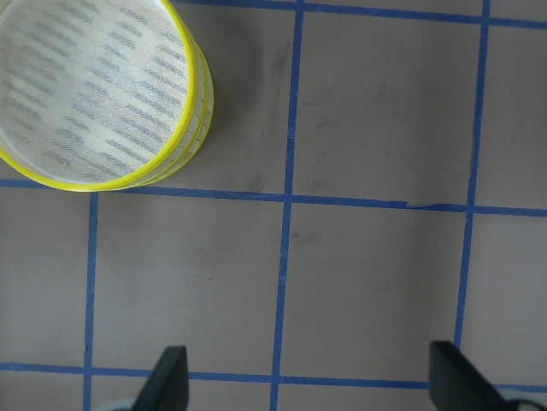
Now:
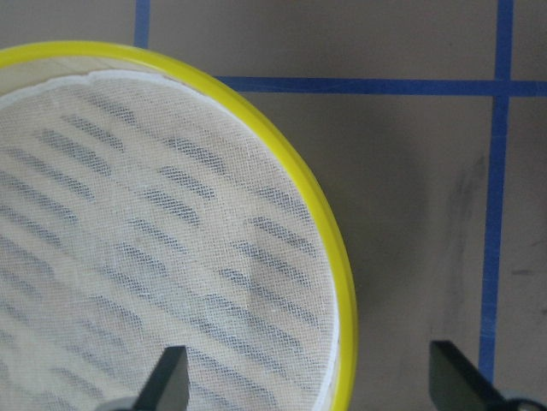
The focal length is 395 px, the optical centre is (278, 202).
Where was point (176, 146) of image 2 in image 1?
[124, 11]
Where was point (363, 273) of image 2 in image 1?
[227, 103]
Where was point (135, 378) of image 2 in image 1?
[104, 119]
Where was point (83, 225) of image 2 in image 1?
[79, 47]
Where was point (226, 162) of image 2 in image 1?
[147, 18]
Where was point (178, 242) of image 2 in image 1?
[125, 56]
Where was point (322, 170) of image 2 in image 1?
[206, 46]
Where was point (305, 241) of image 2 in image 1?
[182, 55]
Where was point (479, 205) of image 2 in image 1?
[288, 68]
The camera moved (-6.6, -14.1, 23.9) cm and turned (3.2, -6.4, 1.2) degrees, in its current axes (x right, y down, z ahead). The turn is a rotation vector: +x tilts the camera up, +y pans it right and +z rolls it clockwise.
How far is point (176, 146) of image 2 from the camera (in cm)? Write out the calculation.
Match in image 1: (124, 11)
Lens distortion: small
Corrected for the turn = (124, 11) rotated by (-3.2, 6.4, -1.2) degrees = (172, 46)
Parallax in y = 46 - 146 = -100 px
Pixels from centre = 46 - 202 = -156 px
Depth = (focal length * move down - pixels from centre * move ahead) / parallax = (395 * (-14.1) - (-156) * 23.9) / (-100) = (-5569.5 - (-3728.4)) / (-100) = -1841.1 / (-100) = 18.4 cm
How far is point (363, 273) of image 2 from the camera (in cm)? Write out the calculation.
Match in image 1: (227, 103)
Lens distortion: small
Corrected for the turn = (227, 103) rotated by (-3.2, 6.4, -1.2) degrees = (270, 127)
Parallax in y = 127 - 273 = -146 px
Pixels from centre = 127 - 202 = -75 px
Depth = (focal length * move down - pixels from centre * move ahead) / parallax = (395 * (-14.1) - (-75) * 23.9) / (-146) = (-5569.5 - (-1792.5)) / (-146) = -3777 / (-146) = 25.9 cm
